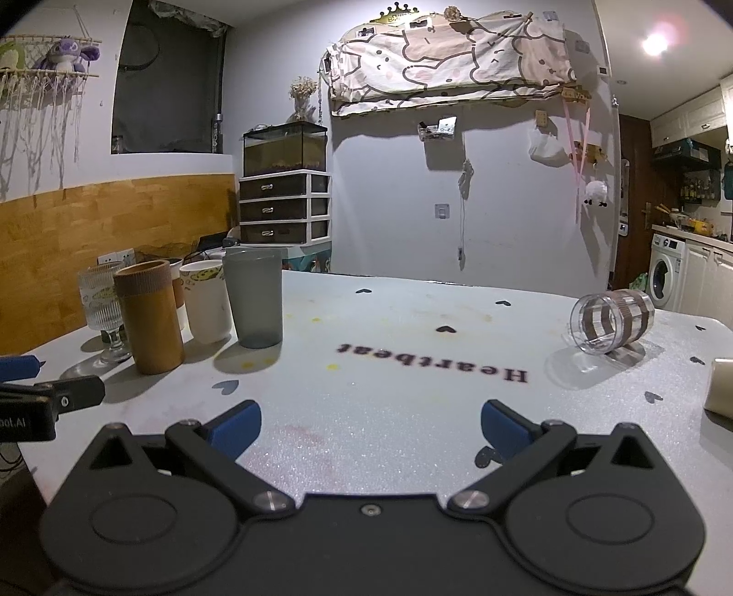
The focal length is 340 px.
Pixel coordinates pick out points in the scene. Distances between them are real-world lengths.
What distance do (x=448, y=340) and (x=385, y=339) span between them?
79mm

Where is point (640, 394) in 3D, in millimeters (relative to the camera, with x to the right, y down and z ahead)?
(276, 79, 269)

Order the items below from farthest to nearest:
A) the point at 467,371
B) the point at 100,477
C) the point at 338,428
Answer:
the point at 467,371
the point at 338,428
the point at 100,477

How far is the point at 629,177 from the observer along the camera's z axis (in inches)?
91.33

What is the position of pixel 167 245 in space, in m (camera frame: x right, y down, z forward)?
(-0.842, -0.299, 1.182)

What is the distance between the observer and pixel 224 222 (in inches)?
57.68

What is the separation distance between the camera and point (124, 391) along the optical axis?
28.8 centimetres

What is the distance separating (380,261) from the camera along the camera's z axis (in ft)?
4.433

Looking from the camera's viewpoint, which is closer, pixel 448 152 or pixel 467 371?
pixel 467 371

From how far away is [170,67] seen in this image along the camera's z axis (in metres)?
1.011

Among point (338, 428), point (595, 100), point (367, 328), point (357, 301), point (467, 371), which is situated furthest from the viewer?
point (595, 100)

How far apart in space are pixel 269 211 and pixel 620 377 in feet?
4.002

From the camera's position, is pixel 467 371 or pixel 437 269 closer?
pixel 467 371

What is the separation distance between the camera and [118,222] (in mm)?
953

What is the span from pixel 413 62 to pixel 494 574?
1.393 meters

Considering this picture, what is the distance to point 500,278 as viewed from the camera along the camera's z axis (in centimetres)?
119.3

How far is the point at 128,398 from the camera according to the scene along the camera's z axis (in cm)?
27.6

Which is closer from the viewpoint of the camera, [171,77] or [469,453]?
[469,453]

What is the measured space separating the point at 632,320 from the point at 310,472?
0.394 meters

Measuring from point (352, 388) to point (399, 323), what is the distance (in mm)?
175

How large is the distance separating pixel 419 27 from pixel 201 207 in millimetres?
1194

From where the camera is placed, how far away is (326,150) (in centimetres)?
126.7

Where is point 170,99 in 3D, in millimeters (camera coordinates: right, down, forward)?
(-905, -971, 1079)
